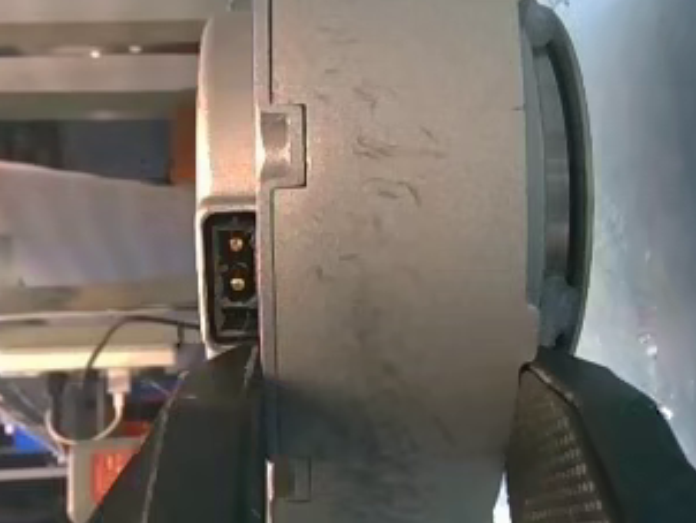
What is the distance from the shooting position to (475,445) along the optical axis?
0.09 m

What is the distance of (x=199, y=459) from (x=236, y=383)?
0.49 inches

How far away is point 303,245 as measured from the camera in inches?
3.47

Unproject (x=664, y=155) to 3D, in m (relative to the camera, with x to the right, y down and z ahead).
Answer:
(0.056, -0.019, 0.165)

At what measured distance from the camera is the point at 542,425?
8.4cm

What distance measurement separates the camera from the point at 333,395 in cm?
9.0

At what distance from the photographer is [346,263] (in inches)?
3.47

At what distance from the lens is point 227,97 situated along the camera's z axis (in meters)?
0.10

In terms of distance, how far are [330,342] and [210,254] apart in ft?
0.07

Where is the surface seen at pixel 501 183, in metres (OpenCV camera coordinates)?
(0.015, -0.008, 0.090)

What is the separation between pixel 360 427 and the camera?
0.09 m

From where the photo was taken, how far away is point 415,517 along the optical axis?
0.324 feet

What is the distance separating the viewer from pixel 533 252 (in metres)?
0.09

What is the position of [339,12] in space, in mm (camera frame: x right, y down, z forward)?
(-1, -26, 94)

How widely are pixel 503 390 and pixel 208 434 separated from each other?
0.102 ft

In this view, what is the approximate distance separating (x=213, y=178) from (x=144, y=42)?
1.01m

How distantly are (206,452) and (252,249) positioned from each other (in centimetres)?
3.3
